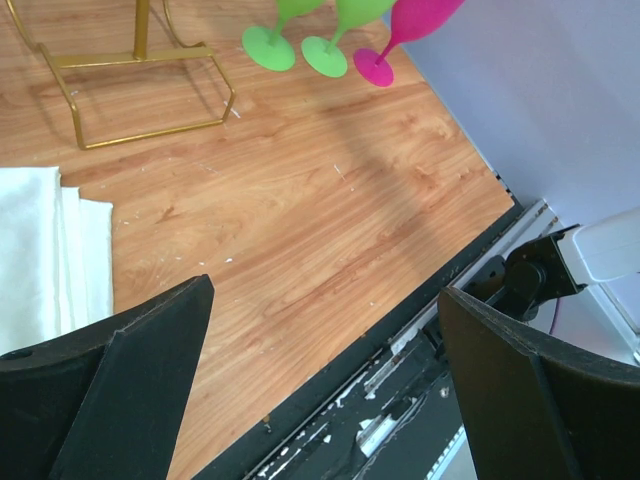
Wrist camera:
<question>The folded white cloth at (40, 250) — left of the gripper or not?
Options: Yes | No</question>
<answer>Yes</answer>
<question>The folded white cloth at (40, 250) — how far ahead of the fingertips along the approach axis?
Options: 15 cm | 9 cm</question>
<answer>9 cm</answer>
